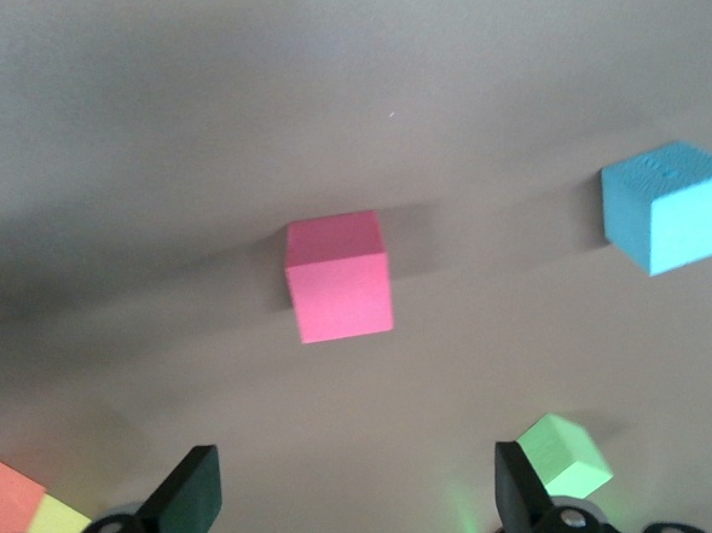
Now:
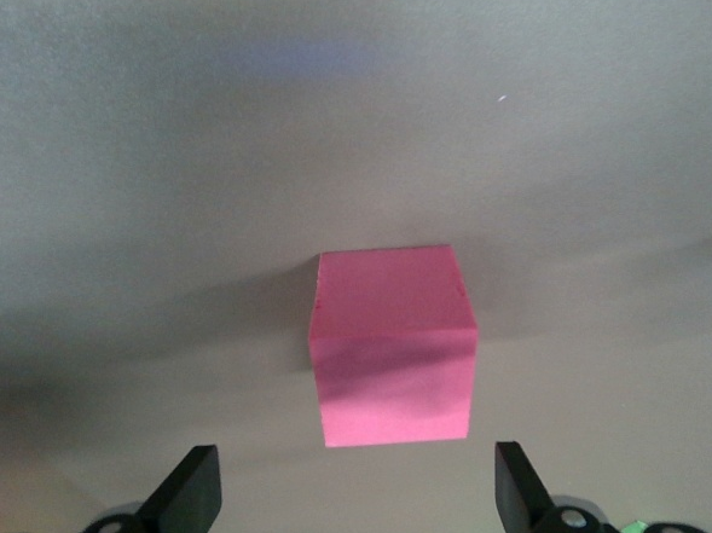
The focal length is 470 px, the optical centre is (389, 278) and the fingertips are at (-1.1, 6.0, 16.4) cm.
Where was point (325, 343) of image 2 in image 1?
[295, 270]
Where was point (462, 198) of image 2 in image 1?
[376, 179]
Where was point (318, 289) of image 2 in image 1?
[289, 242]
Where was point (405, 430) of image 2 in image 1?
[353, 326]
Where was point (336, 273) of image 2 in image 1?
[300, 232]
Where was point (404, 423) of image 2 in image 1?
[352, 320]
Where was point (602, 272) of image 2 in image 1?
[477, 221]
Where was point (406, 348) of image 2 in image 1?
[347, 270]
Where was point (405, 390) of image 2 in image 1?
[350, 297]
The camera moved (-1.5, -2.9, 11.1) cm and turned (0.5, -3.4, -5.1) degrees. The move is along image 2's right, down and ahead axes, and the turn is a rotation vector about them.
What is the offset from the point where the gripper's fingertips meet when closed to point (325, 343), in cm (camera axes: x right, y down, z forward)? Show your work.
Match in image 1: (295, 270)
Lens distortion: small
Corrected for the turn = (295, 270) rotated by (-0.5, 3.4, 5.1) degrees = (325, 267)
Parallax in y = 267 - 343 = -76 px
Pixels from centre = 267 - 278 = -11 px
Depth = (focal length × move down - pixels from centre × move ahead) / parallax = (470 × (-2.9) - (-11) × 11.1) / (-76) = (-1363 - (-122.1)) / (-76) = -1240.9 / (-76) = 16.3 cm
Right of the camera = (x - centre x) × depth / focal length = (325 - 389) × 16.3 / 470 = -2.2 cm
Down from the camera = (y - centre y) × depth / focal length = (343 - 278) × 16.3 / 470 = 2.3 cm
Offset = (right, down, depth) - fingertips = (-2.2, 2.3, 16.3) - (-1.1, 6.0, 16.4) = (-1.1, -3.7, -0.1) cm
Between the fingers? no
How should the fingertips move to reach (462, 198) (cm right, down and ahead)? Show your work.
Match in image 1: (376, 179)
Lens distortion: small
Corrected for the turn = (376, 179) rotated by (-0.5, 3.4, 5.1) degrees = (413, 184)
Parallax in x = 413 - 462 = -49 px
Pixels from centre = 413 - 389 = 24 px
Depth = (focal length × move right - pixels from centre × move ahead) / parallax = (470 × (-1.5) - 24 × 11.1) / (-49) = (-705 - 266.4) / (-49) = -971.4 / (-49) = 19.8 cm
Right of the camera = (x - centre x) × depth / focal length = (462 - 389) × 19.8 / 470 = 3.1 cm
Down from the camera = (y - centre y) × depth / focal length = (198 - 278) × 19.8 / 470 = -3.4 cm
Offset = (right, down, depth) - fingertips = (3.1, -3.4, 19.8) - (-1.1, 6.0, 16.4) = (4.2, -9.4, 3.4) cm
Between the fingers? no
